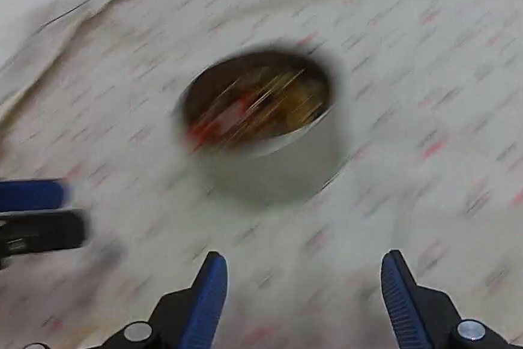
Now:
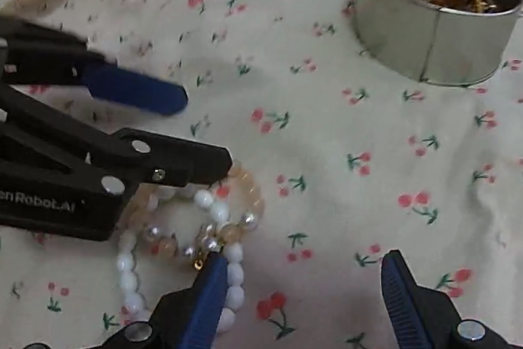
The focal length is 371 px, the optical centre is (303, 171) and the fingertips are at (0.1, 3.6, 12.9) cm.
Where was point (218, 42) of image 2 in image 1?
[92, 214]
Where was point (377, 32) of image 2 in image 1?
[220, 170]
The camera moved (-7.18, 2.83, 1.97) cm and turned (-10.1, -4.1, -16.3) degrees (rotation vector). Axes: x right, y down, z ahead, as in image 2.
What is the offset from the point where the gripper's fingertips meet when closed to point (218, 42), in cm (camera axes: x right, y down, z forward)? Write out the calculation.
In image 1: (92, 214)
Lens distortion: too large to triangulate
Depth by eye: about 20.6 cm
Right of the camera: about -5.0 cm
Down from the camera: about -7.6 cm
From the fingertips = (right, down, depth) - fingertips = (-5.0, -7.6, 20.6) - (0.1, 3.6, 12.9) = (-5.1, -11.2, 7.7) cm
If I closed now, would that point be between the fingertips? no
